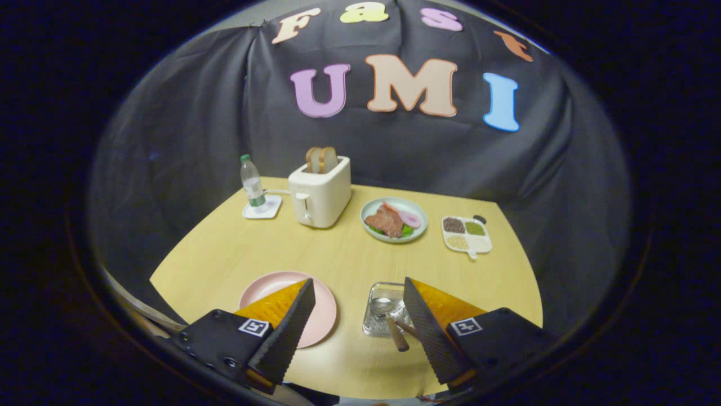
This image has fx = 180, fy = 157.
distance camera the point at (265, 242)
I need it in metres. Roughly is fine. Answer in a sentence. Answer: From where the picture was taken, the point at (265, 242) is about 0.47 m away.
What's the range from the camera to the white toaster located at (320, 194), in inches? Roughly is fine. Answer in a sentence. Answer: The z-distance from the camera to the white toaster located at (320, 194) is 18 in.
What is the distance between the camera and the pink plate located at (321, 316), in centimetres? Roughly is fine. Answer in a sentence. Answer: The z-distance from the camera to the pink plate located at (321, 316) is 30 cm.
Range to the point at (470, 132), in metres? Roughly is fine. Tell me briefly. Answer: The depth of the point at (470, 132) is 0.58 m.
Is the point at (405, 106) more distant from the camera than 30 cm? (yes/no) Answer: yes
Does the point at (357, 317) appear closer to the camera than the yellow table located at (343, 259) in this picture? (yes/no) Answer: yes
